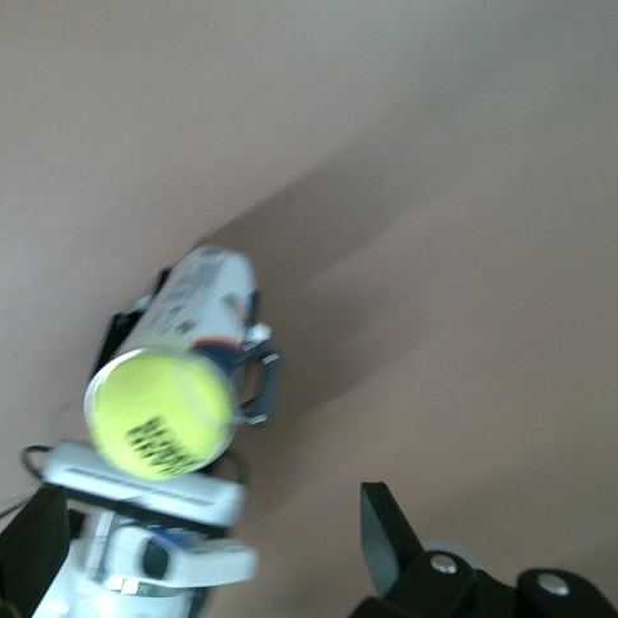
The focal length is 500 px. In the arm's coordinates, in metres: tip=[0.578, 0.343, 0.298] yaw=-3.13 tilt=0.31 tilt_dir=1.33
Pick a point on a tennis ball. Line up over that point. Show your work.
Tennis ball: at (157, 406)
Spot straight below the gripper: (257, 243)
Error right in the picture ≈ -0.040 m
Error up in the picture ≈ -0.024 m
Picture right, in the arm's axes = (cos(yaw), sin(yaw)) = (cos(-3.13), sin(-3.13)) = (-1.000, -0.012)
Picture up, in the arm's axes = (-sin(yaw), cos(yaw)) = (0.012, -1.000)
Move = error right * picture right + error up * picture up = -0.040 * (-1.000, -0.012) + (-0.024) * (0.012, -1.000) = (0.040, 0.024) m
Goal = tip + move = (0.578, 0.343) + (0.040, 0.024) = (0.618, 0.367) m
Distance to move = sqrt(0.040^2 + 0.024^2) = 0.047 m
Lined up before the move (within 0.02 m)? 0.047 >= 0.02, so no
